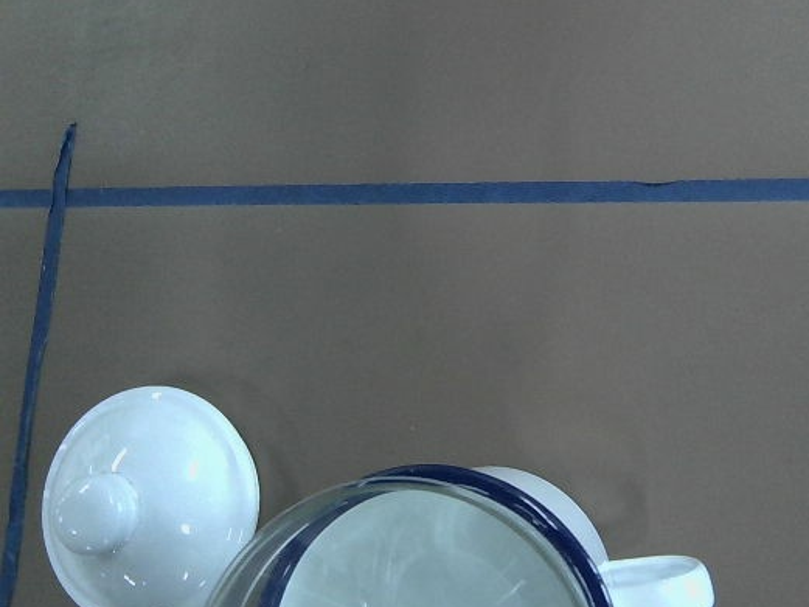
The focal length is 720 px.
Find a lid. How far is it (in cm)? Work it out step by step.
Pixel: (149, 499)
Endpoints: (78, 603), (213, 406)
Span in the image = sqrt((213 - 78)**2 + (603 - 406)**2) = 239 px
Real span ~ 10.7 cm
Distance from the camera = focal length * real span / span in the image = 720 * 10.7 / 239 = 32.2 cm
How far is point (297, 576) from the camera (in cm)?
23.3
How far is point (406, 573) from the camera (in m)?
0.225
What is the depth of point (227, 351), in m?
0.347
